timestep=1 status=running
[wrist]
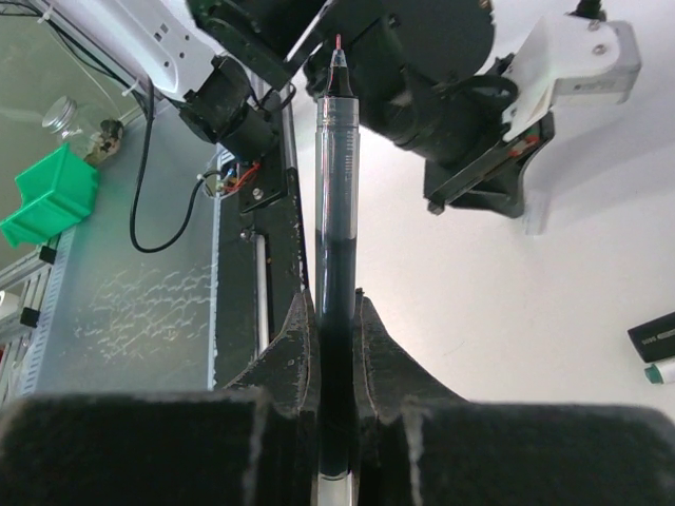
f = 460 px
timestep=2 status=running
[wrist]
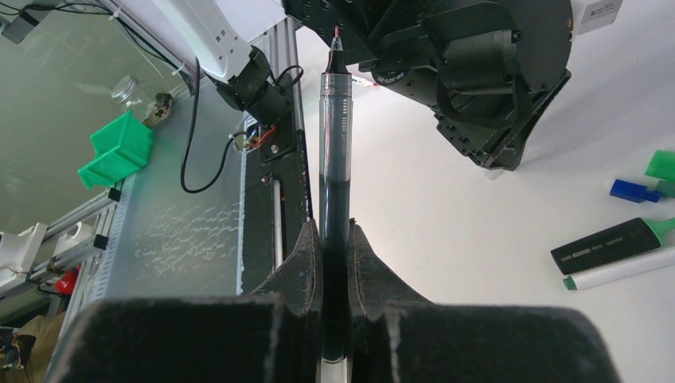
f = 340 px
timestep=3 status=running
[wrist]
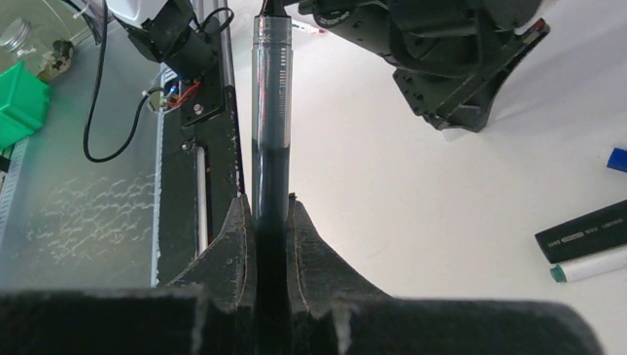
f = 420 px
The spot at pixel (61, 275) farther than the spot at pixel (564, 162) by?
Compared with the spot at pixel (564, 162), the spot at pixel (61, 275) is farther from the lens by 19.7 centimeters.

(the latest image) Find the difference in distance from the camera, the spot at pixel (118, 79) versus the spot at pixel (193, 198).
The spot at pixel (118, 79) is more remote from the camera than the spot at pixel (193, 198) by 20.8 centimeters.

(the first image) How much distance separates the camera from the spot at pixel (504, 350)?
The z-distance from the camera to the spot at pixel (504, 350) is 34.5 centimeters.

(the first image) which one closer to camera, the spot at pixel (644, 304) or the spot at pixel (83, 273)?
In the comparison between the spot at pixel (644, 304) and the spot at pixel (83, 273), the closer to the camera is the spot at pixel (644, 304).

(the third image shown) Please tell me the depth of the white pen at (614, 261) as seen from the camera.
Measured from the camera, the white pen at (614, 261) is 30.2 centimeters away.

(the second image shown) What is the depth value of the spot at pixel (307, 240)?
The distance from the camera to the spot at pixel (307, 240) is 11.6 centimeters.

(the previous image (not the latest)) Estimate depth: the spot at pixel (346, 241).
The distance between the camera and the spot at pixel (346, 241) comes out to 11.5 centimeters.

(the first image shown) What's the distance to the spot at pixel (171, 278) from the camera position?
From the lens, the spot at pixel (171, 278) is about 60.0 centimeters away.

